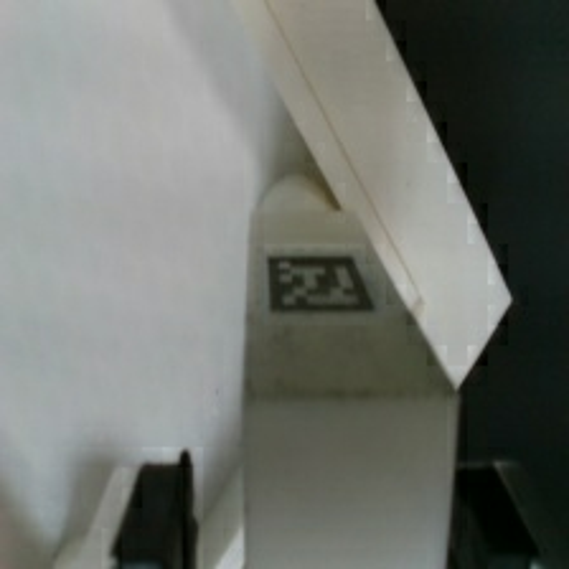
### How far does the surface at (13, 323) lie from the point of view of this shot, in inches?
The range from the camera to the surface at (13, 323) is 5.5 inches.

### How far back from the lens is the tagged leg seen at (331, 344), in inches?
Along the camera's viewing axis, the tagged leg seen at (331, 344) is 2.5 inches out.

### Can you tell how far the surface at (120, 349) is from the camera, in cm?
Along the camera's viewing axis, the surface at (120, 349) is 14.4 centimetres out.

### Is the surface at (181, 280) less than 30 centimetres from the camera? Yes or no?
yes

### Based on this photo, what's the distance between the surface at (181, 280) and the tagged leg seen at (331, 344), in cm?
The surface at (181, 280) and the tagged leg seen at (331, 344) sit about 9.0 centimetres from each other.

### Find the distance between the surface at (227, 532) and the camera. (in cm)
Looking through the camera, the surface at (227, 532) is about 13.9 centimetres away.

